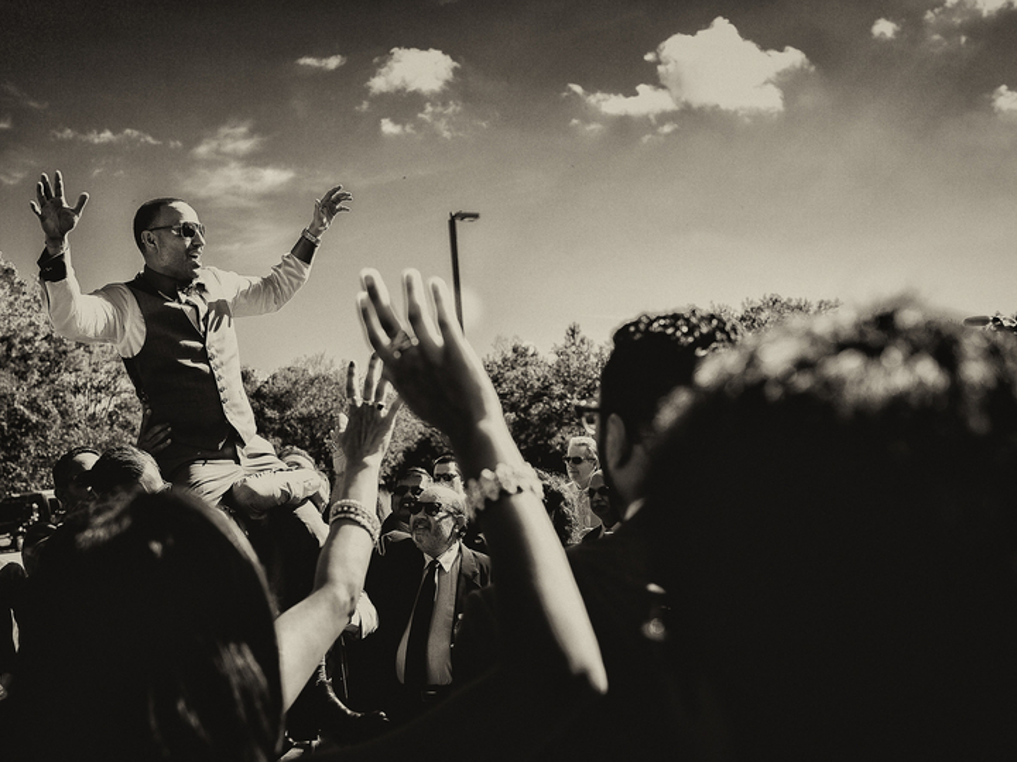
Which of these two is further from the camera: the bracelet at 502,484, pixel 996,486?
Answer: the bracelet at 502,484
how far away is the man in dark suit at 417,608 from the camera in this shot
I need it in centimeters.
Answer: 382.5 cm
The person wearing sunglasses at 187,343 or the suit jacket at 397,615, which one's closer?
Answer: the person wearing sunglasses
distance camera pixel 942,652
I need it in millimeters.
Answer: 932 mm
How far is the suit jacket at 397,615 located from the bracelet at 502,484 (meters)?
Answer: 2.839 m
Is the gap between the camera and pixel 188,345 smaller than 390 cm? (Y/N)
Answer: Y
